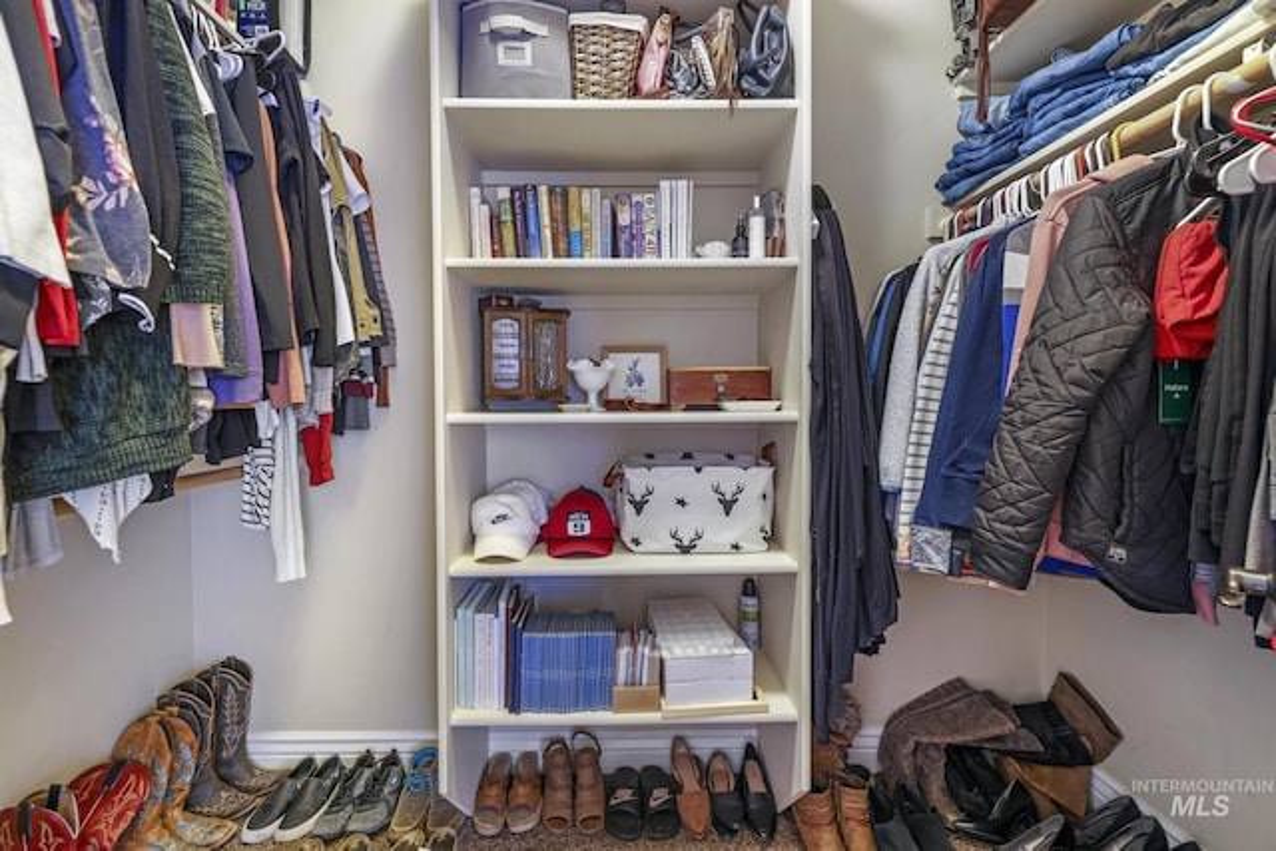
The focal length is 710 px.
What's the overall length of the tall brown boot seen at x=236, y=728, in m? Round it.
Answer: 0.3 m
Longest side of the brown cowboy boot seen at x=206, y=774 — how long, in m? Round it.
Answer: 0.3 m
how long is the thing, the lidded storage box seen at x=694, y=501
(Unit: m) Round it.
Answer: 0.4 m
